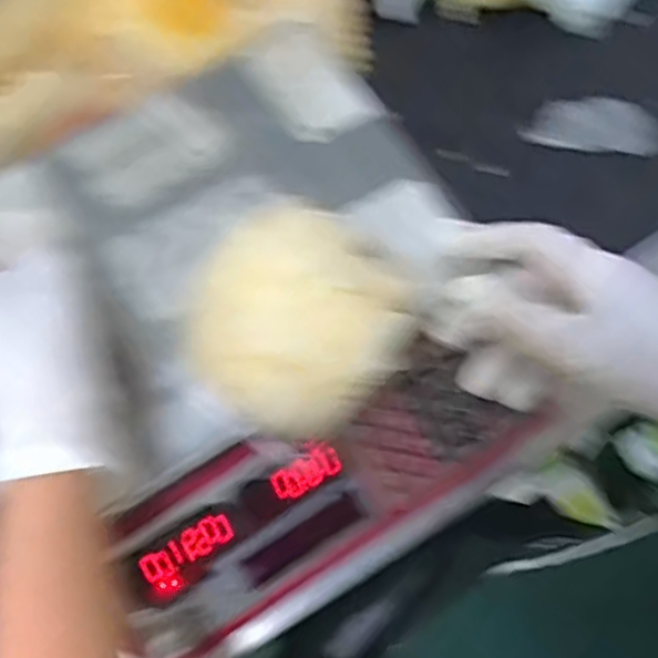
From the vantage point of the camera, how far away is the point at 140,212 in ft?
1.525

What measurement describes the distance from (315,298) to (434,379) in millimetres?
122

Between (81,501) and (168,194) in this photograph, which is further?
(168,194)

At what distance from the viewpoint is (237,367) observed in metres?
0.380

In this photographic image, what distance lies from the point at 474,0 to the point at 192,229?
0.328 m

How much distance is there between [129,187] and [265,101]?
0.331 feet

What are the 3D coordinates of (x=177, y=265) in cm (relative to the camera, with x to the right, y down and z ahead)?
(-8.9, -3.7, 45.3)

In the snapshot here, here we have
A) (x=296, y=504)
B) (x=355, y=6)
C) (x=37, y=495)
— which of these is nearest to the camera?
(x=37, y=495)

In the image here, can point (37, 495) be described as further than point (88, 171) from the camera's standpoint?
No

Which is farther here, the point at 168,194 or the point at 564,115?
the point at 564,115

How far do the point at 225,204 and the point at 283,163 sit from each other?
0.142 feet

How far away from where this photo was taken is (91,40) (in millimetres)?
515

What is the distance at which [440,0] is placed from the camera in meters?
0.637

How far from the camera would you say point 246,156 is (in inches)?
18.86

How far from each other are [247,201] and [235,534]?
0.657 ft

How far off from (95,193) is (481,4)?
1.175 feet

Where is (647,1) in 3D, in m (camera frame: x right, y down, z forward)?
(0.254, -0.261, 0.648)

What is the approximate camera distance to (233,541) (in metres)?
0.448

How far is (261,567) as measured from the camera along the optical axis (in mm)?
452

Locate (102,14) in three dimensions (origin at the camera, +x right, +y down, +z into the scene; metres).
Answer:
(-0.150, -0.207, 0.517)

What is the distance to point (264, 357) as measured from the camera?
0.380 m

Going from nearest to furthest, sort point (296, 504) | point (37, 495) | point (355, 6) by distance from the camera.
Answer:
point (37, 495) → point (296, 504) → point (355, 6)

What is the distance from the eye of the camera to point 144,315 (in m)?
0.433
